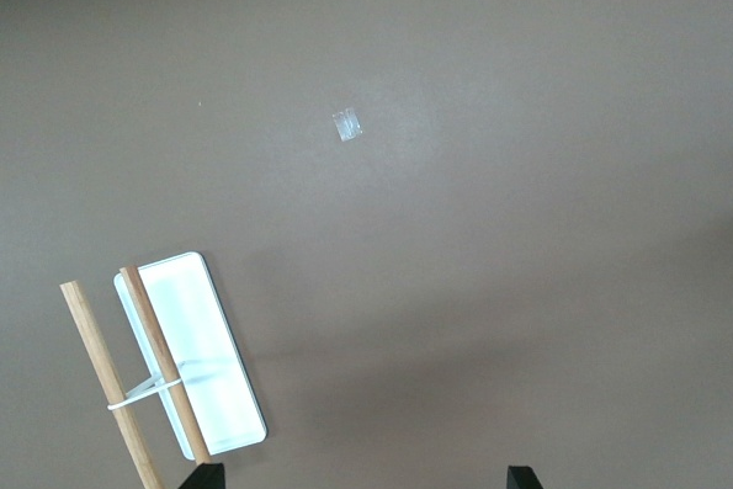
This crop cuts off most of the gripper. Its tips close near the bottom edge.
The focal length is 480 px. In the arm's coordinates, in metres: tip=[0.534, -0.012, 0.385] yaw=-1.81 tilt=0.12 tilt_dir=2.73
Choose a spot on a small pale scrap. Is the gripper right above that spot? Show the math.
Small pale scrap: at (346, 120)
Going straight down, the gripper lands at: (396, 280)
Gap right in the picture ≈ -0.052 m
Gap up in the picture ≈ 0.178 m
Picture right, in the arm's axes = (cos(yaw), sin(yaw)) = (cos(-1.81), sin(-1.81)) = (-0.237, -0.972)
Picture up, in the arm's axes = (-sin(yaw), cos(yaw)) = (0.972, -0.237)
Move = gap right · picture right + gap up · picture up = -0.052 · (-0.237, -0.972) + 0.178 · (0.972, -0.237) = (0.185, 0.008) m
Goal = tip + move = (0.534, -0.012) + (0.185, 0.008) = (0.719, -0.004) m
Distance to move = √(0.185² + 0.008²) = 0.185 m
Lined up (within 0.02 m)? 0.185 ≥ 0.02, so no
